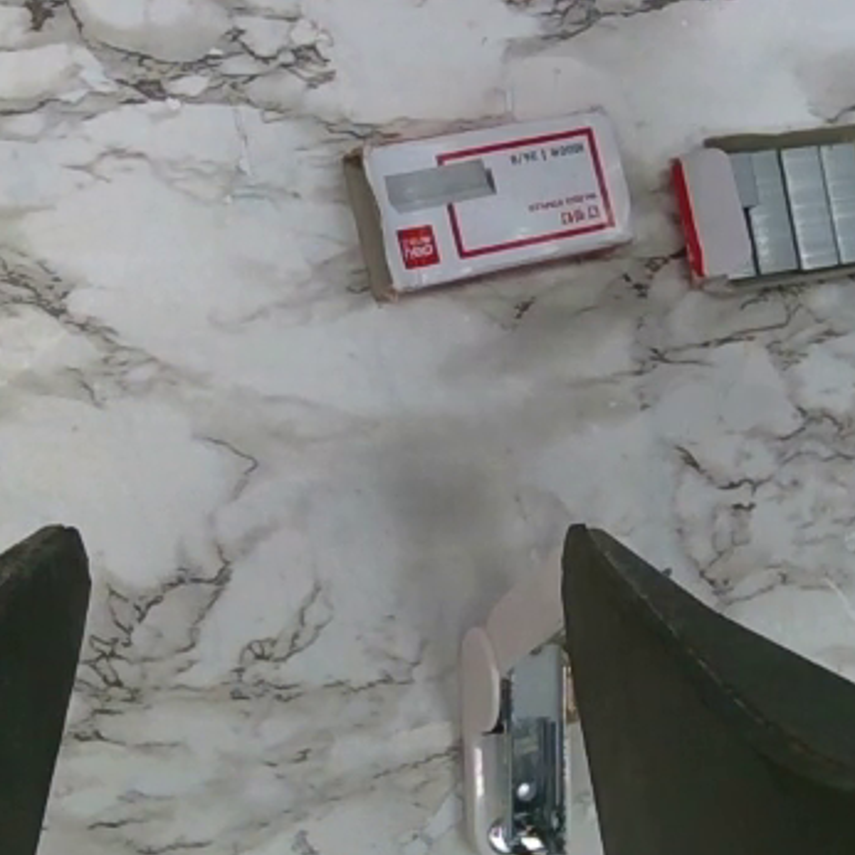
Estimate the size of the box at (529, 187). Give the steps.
Actual span ≈ 7.1 cm
Endpoints: (359, 225), (622, 167)
Apparent span = √((622 − 359)² + (225 − 167)²) = 269 px
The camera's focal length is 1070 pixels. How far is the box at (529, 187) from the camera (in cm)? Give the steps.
Distance = focal length × actual span / apparent span = 1070 × 7.1 / 269 = 28.2 cm
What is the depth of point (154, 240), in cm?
26.9
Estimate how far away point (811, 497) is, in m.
0.307
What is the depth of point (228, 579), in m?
0.271
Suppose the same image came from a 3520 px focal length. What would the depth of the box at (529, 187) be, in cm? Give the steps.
Distance = focal length × actual span / apparent span = 3520 × 7.1 / 269 = 92.9 cm
